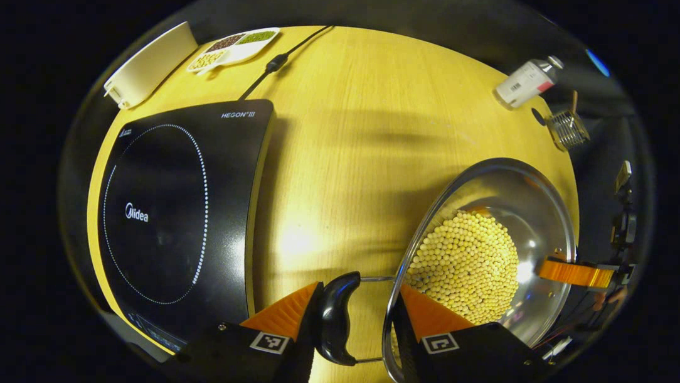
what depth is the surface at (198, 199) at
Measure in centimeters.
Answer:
~13 cm
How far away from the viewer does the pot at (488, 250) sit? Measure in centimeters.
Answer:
~17 cm
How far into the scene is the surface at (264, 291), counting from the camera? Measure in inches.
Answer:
~6 in
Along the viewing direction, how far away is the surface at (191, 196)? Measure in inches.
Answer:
~5 in
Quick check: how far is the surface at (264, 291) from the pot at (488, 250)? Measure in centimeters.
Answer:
~24 cm
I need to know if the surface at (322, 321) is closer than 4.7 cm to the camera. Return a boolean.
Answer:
false
